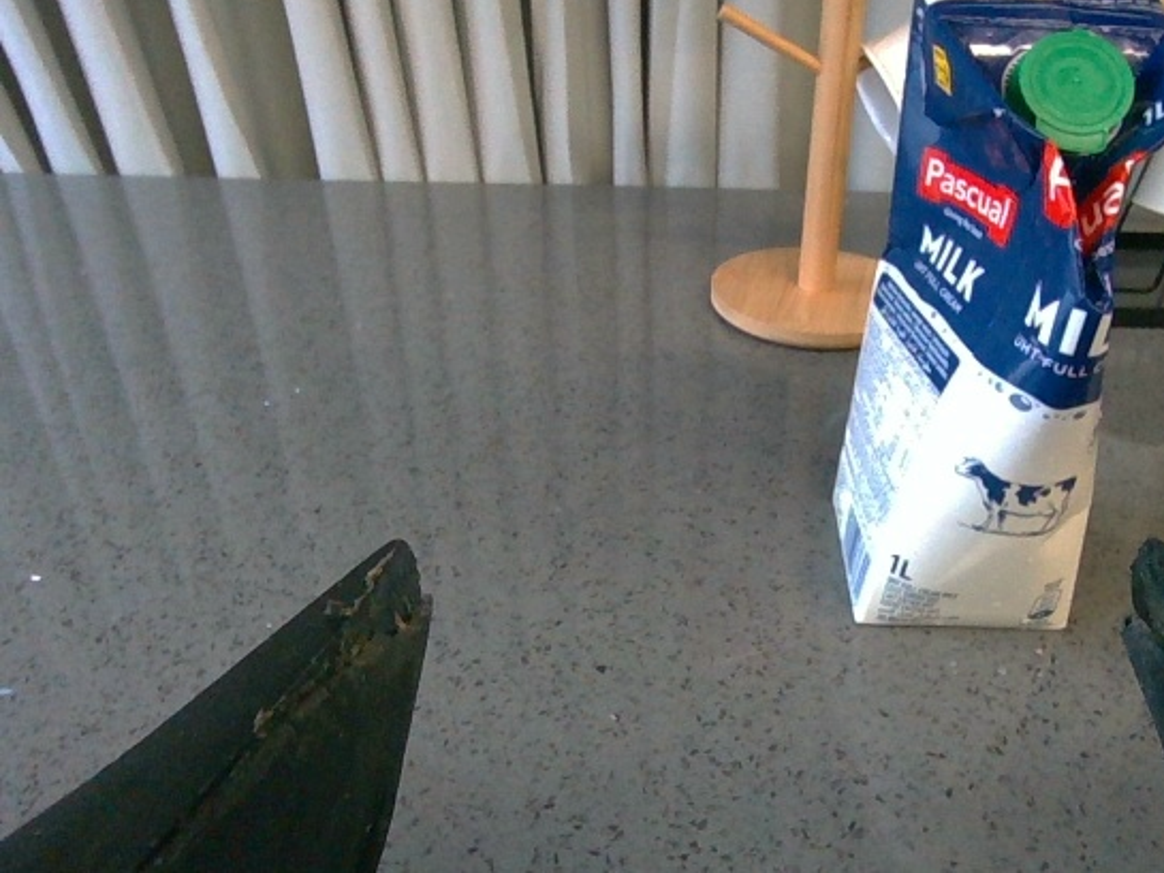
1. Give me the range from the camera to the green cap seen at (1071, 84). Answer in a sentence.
The green cap seen at (1071, 84) appears at a camera distance of 21.8cm.
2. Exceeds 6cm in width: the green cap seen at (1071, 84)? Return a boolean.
false
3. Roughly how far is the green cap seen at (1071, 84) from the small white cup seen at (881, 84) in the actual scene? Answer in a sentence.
In the real scene, the green cap seen at (1071, 84) and the small white cup seen at (881, 84) are separated by 24.8cm, point to point.
